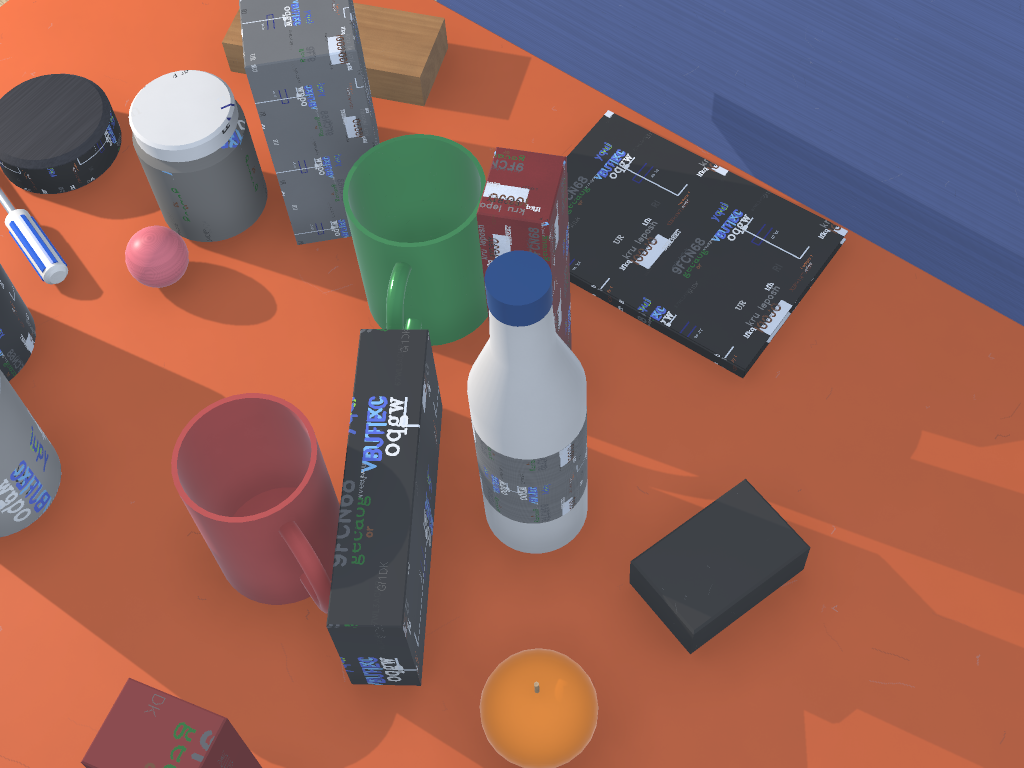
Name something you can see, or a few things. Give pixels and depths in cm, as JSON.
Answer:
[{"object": "mug", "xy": [414, 209], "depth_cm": 89.8}]

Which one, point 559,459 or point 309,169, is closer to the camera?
point 559,459

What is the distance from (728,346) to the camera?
0.865 metres

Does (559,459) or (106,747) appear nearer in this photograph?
(106,747)

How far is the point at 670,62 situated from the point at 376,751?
0.826m

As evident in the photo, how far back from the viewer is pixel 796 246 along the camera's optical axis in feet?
2.958

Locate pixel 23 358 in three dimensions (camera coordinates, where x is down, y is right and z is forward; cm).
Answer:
(-1.6, -30.6, 88.5)

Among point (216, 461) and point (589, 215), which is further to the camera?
point (589, 215)

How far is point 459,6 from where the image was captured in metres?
1.536

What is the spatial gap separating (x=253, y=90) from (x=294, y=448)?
20.6cm

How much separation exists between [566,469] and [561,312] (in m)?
0.107

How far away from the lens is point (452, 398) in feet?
2.845

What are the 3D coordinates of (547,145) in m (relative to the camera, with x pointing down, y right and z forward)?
(-0.163, 0.024, 0.967)

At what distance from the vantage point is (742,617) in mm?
785

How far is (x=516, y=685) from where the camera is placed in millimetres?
714

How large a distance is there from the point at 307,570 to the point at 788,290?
0.358 metres

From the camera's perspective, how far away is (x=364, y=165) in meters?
0.838

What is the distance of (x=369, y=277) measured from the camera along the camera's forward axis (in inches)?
33.42
